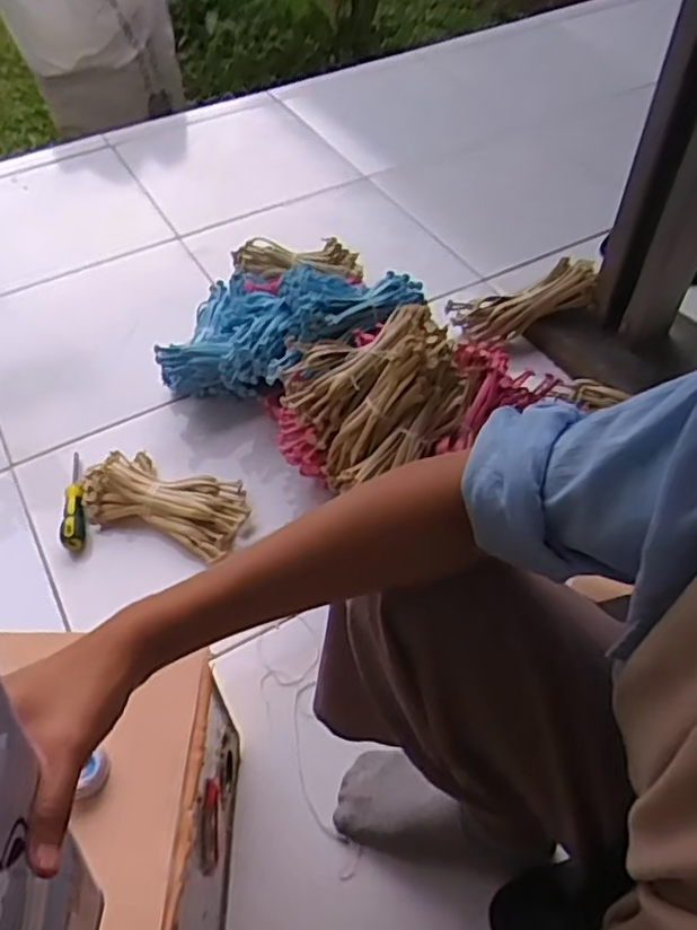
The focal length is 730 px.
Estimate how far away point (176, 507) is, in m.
0.912
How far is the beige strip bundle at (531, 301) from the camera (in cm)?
108.6
